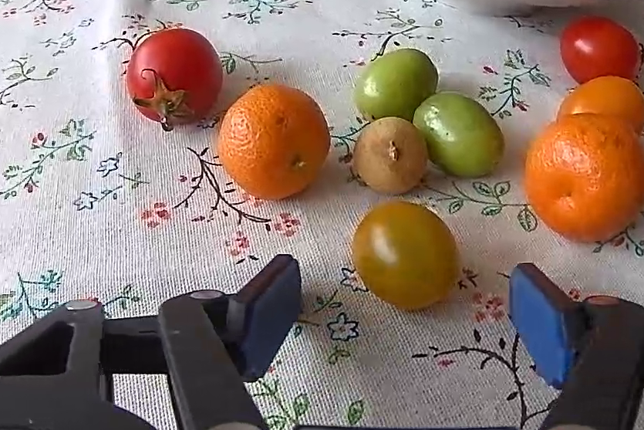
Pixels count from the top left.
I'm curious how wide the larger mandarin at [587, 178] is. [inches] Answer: 1.6
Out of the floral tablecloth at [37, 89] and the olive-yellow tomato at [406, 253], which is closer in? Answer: olive-yellow tomato
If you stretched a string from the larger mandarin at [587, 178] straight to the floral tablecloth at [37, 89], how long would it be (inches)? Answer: 9.1
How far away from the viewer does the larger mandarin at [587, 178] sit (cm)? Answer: 16.5
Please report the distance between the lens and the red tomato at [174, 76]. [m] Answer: 0.198
